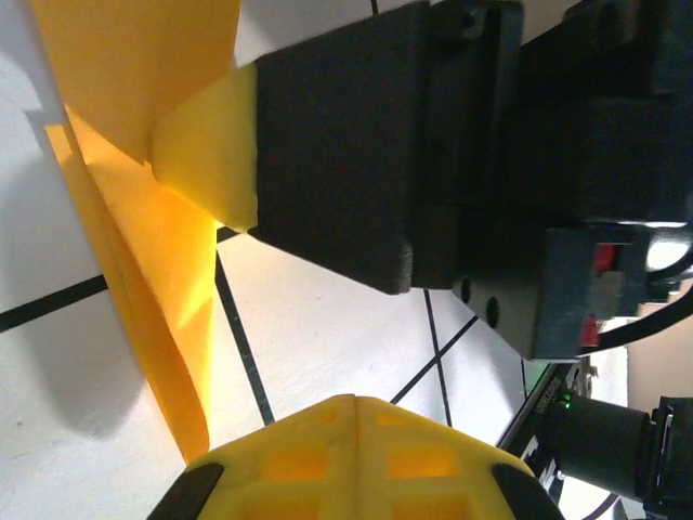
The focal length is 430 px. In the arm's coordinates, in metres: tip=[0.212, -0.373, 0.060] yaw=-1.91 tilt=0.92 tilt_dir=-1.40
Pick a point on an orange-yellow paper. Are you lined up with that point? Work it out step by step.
Orange-yellow paper: at (128, 59)
Where the gripper would land, going straight down: (220, 369)
Error right in the picture ≈ -0.025 m
Error up in the picture ≈ 0.082 m
Picture right, in the arm's axes = (cos(yaw), sin(yaw)) = (cos(-1.91), sin(-1.91)) = (-0.333, -0.943)
Picture up, in the arm's axes = (-sin(yaw), cos(yaw)) = (0.943, -0.333)
Move = error right * picture right + error up * picture up = -0.025 * (-0.333, -0.943) + 0.082 * (0.943, -0.333) = (0.086, -0.004) m
Goal = tip + move = (0.212, -0.373) + (0.086, -0.004) = (0.298, -0.377) m
Distance to move = sqrt(0.086^2 + (-0.004)^2) = 0.086 m
Lined up (within 0.02 m)? 0.086 >= 0.02, so no
